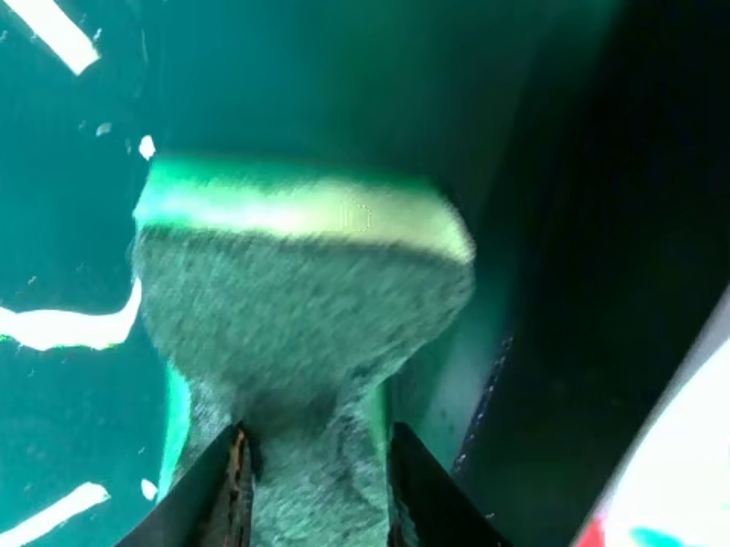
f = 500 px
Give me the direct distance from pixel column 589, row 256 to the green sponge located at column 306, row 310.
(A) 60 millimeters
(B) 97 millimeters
(A)
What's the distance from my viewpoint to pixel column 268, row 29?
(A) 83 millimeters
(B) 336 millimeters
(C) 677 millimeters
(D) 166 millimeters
(A)
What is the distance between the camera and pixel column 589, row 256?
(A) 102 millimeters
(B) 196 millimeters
(A)
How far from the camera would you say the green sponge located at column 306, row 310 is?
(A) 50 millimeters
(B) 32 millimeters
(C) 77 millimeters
(C)
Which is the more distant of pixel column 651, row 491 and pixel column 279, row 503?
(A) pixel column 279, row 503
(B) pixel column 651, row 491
(B)
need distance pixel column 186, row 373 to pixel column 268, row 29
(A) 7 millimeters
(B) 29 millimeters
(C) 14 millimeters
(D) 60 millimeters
(D)
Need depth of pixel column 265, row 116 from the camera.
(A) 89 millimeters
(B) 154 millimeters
(A)
